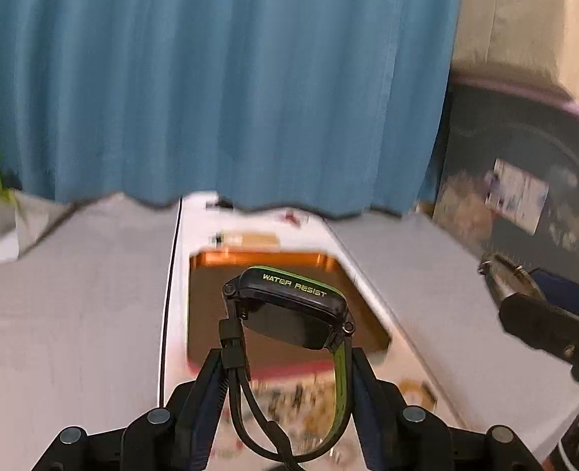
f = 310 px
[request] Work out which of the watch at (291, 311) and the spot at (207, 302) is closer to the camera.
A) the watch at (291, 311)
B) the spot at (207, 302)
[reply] A
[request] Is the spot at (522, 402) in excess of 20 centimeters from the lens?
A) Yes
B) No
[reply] A
